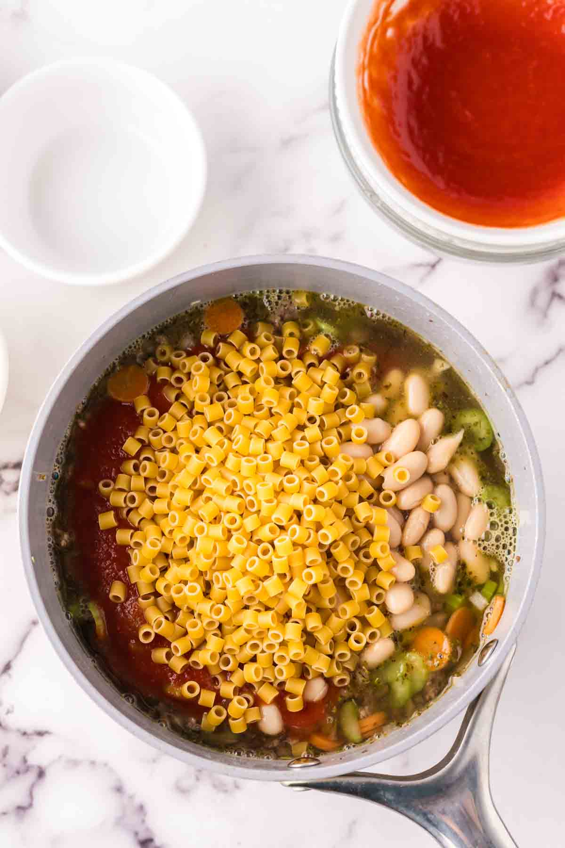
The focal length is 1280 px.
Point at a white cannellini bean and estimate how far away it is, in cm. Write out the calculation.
Position in the image: (447, 571)
Endpoints: (440, 593), (452, 542)
Size in the image = √((452 − 440)² + (593 − 542)²) = 52 px
Real size ≈ 2.0 cm
Depth = focal length × real size ÷ size in the image = 1280 × 2.0 ÷ 52 = 49.2 cm
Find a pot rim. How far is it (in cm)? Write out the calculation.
Position in the image: (268, 767)
Endpoints: (174, 279), (378, 758)
Size in the image = √((378 − 174)² + (758 − 279)²) = 521 px
Real size ≈ 18.7 cm
Depth = focal length × real size ÷ size in the image = 1280 × 18.7 ÷ 521 = 45.9 cm
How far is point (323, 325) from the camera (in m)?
0.510
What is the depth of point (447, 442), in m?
0.501
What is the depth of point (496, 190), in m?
0.462
